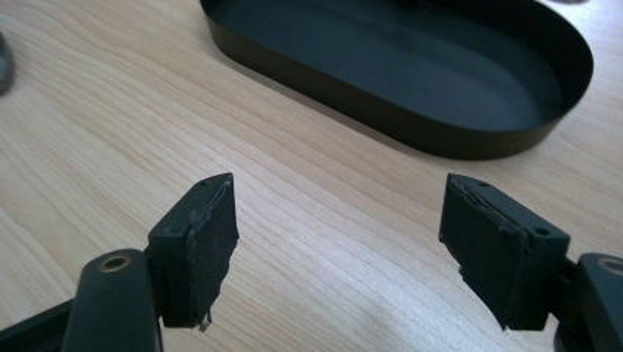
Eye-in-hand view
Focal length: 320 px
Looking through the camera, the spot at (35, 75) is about 10.0 inches away.
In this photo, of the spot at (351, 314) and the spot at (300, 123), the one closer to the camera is the spot at (351, 314).
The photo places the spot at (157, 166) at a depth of 8.0 inches.
